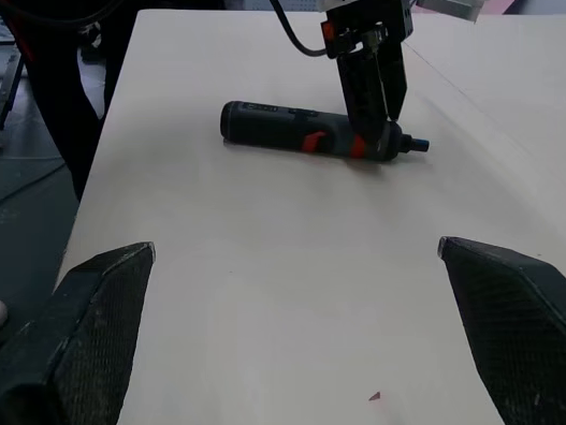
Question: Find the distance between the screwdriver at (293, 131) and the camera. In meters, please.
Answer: About 0.345 metres

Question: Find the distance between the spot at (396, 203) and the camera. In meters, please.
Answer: About 0.314 metres

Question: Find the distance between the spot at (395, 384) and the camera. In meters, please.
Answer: About 0.203 metres

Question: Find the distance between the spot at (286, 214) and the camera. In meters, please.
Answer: About 0.294 metres

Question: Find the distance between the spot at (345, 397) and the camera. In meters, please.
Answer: About 0.196 metres

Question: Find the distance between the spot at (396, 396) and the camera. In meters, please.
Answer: About 0.198 metres

